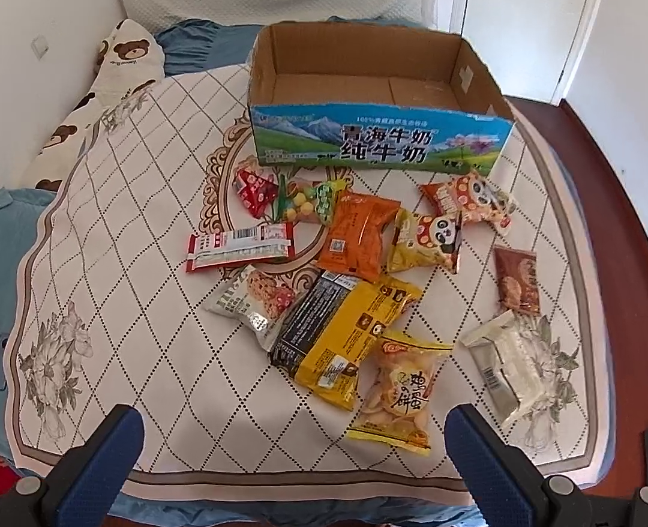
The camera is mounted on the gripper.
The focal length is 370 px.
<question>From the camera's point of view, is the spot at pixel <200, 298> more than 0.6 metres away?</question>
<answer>No.</answer>
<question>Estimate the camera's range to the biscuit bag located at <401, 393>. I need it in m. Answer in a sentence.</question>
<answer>The camera sees the biscuit bag located at <401, 393> at a depth of 0.351 metres.</answer>
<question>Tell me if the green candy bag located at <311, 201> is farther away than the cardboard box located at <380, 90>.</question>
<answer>No.</answer>
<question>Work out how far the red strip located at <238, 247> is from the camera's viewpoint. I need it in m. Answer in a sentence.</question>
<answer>The distance from the camera to the red strip located at <238, 247> is 0.439 metres.</answer>
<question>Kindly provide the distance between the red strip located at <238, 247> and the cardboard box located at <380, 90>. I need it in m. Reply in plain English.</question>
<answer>Straight-line distance, the red strip located at <238, 247> to the cardboard box located at <380, 90>: 0.364 metres.</answer>
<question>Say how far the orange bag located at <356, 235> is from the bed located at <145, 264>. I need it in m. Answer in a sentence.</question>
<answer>The actual distance between the orange bag located at <356, 235> and the bed located at <145, 264> is close to 0.268 metres.</answer>
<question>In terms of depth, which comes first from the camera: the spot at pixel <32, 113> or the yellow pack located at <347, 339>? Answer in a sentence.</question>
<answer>Comparing the spot at pixel <32, 113> with the yellow pack located at <347, 339>, the nearer to the camera is the yellow pack located at <347, 339>.</answer>
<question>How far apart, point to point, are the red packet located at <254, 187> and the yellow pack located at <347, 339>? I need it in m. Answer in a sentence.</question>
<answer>A straight line from the red packet located at <254, 187> to the yellow pack located at <347, 339> would be 0.225 metres long.</answer>
